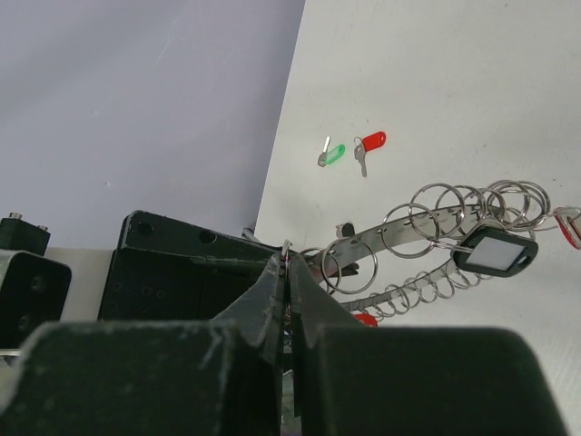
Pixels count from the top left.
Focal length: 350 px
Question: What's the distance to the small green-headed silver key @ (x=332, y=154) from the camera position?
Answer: It's 58.8 cm away.

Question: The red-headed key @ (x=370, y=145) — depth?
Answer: I'd say 50.8 cm.

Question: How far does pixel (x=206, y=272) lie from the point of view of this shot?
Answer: It's roughly 20.1 cm from the lens.

